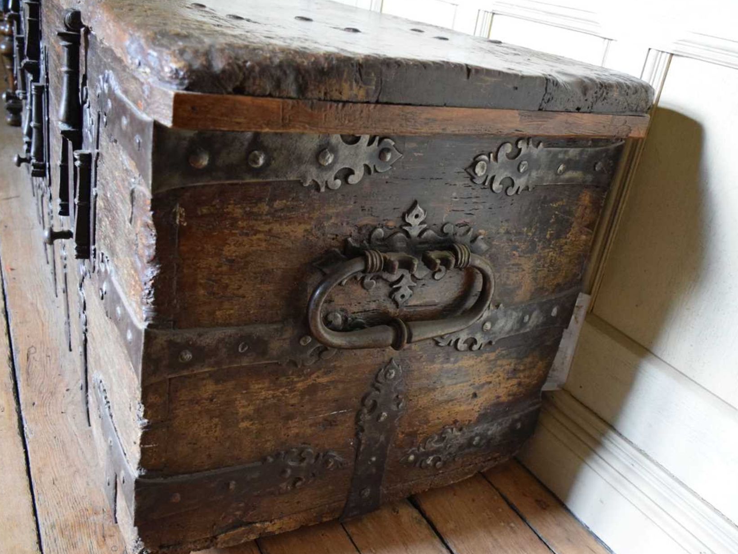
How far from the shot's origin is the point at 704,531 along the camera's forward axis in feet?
3.18

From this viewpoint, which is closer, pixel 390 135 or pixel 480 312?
pixel 390 135

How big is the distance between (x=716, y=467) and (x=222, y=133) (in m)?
0.82

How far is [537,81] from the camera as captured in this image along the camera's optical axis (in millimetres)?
820

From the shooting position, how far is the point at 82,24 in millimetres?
941

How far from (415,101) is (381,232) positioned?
6.7 inches

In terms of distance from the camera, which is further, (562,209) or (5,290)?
(5,290)

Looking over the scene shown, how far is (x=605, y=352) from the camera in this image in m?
1.12

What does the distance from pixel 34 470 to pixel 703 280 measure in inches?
41.4

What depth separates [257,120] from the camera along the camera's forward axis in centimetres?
66

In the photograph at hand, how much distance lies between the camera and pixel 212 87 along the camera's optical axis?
0.63 metres

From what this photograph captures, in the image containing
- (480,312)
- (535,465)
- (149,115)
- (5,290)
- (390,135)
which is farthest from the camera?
(5,290)

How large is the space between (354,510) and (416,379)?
0.23m

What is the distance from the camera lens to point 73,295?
4.18 feet

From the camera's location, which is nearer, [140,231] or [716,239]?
[140,231]

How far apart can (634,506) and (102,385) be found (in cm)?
83

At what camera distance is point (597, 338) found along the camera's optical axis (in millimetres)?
1137

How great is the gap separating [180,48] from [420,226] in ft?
1.22

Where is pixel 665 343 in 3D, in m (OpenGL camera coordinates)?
(0.45, -0.10, -1.03)

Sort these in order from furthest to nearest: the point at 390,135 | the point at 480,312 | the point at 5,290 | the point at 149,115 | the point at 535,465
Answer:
the point at 5,290, the point at 535,465, the point at 480,312, the point at 390,135, the point at 149,115

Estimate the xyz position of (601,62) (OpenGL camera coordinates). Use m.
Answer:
(0.37, 0.34, -1.09)

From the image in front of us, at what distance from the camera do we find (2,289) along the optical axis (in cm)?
158

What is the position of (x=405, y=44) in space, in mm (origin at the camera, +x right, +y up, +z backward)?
(47, 297, -866)
